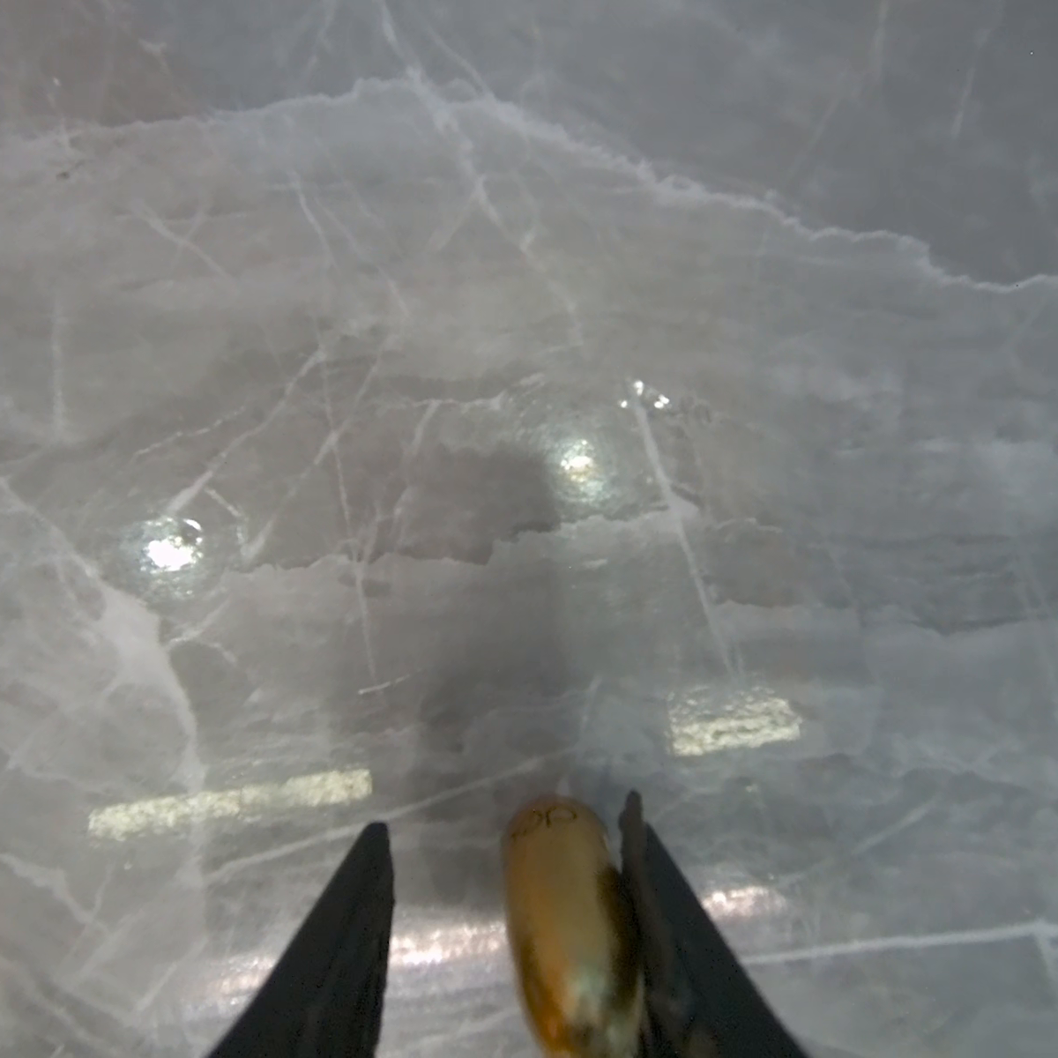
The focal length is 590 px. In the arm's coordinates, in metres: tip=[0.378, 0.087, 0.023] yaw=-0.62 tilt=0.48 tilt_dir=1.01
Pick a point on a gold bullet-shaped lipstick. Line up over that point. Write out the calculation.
Gold bullet-shaped lipstick: pixel (569, 920)
Going straight down, the gripper lands at: (511, 855)
Gap right in the image: about 0.008 m
Gap up in the image: about -0.001 m
Image right, in the arm's axes = (cos(yaw), sin(yaw)) = (cos(-0.62), sin(-0.62)) = (0.814, -0.581)
Image up, in the arm's axes = (-sin(yaw), cos(yaw)) = (0.581, 0.814)
Move = gap right * image right + gap up * image up = 0.008 * (0.814, -0.581) + (-0.001) * (0.581, 0.814) = (0.006, -0.005) m
Target = tip + move = (0.378, 0.087) + (0.006, -0.005) = (0.384, 0.082) m
Length of the move = sqrt(0.006^2 + (-0.005)^2) = 0.008 m
Lined up already (within 0.02 m)? 0.008 < 0.02, so yes
